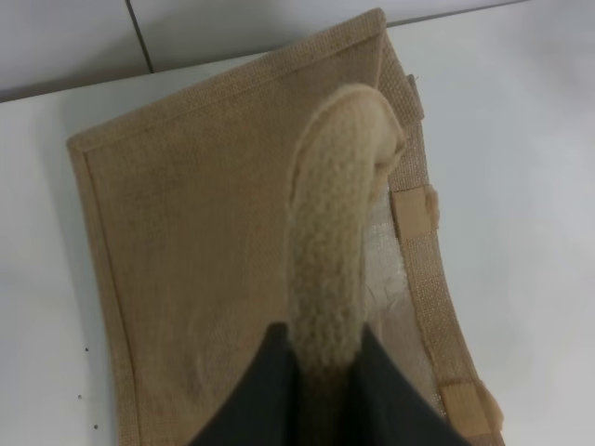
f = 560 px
If you stretched a string from the surface at (568,50) straight to the surface at (354,390), how long would it be? 42.3 cm
I need the actual distance from the surface at (46,20) to the surface at (49,214), not the on-screen one. 14.0 cm
Estimate depth: the surface at (99,56). 45.4 cm
